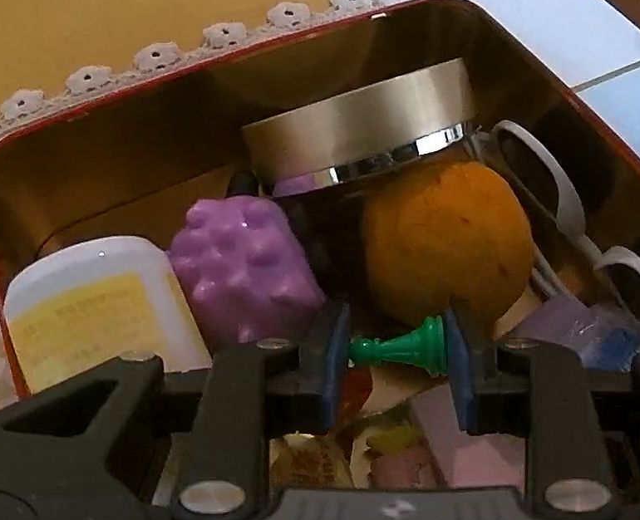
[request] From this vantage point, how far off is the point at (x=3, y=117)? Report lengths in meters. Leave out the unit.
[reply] 0.258
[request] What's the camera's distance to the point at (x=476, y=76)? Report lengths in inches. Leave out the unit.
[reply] 8.7
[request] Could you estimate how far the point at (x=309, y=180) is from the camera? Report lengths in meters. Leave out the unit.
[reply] 0.175
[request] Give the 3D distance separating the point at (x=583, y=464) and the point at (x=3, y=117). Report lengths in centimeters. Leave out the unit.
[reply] 27.6
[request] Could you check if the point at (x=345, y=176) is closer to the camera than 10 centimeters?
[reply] no
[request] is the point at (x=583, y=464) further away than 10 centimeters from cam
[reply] no
